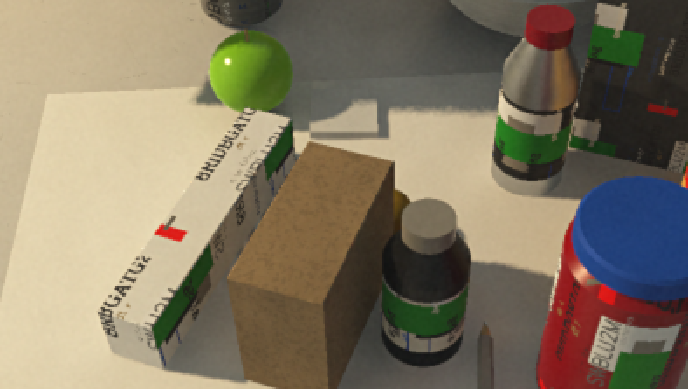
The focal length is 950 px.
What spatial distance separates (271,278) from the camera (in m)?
0.50

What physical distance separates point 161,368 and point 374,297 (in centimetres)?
13.8

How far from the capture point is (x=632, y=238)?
1.503 ft

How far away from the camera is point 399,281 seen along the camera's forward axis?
52.6 centimetres

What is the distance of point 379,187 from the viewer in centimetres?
54.8

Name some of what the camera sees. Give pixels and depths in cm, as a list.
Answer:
- box (198, 239): 59.4 cm

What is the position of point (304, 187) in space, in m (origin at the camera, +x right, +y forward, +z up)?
(-0.022, 0.549, 0.004)

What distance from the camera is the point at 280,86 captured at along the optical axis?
71.5cm

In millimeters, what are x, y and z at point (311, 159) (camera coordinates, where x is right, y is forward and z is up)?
(-19, 566, 20)

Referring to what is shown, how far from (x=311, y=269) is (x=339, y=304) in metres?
0.03

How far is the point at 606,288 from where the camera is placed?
1.497ft

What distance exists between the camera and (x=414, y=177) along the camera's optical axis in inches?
27.18

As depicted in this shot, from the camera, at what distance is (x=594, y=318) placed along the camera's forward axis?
1.535 feet
